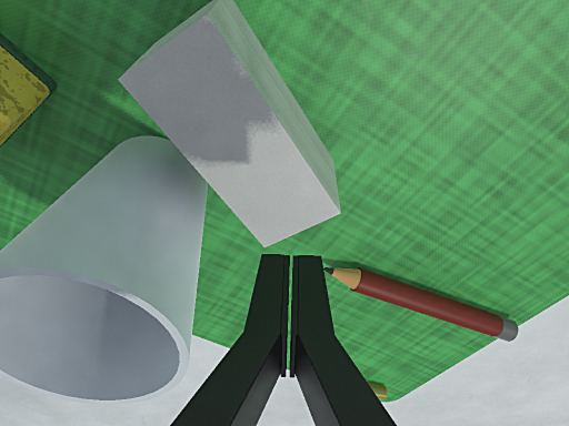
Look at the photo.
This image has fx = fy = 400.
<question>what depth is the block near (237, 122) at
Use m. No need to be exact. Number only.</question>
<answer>0.14</answer>
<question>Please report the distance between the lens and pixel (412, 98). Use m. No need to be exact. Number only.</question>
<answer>0.18</answer>
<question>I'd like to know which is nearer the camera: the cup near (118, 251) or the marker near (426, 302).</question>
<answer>cup</answer>
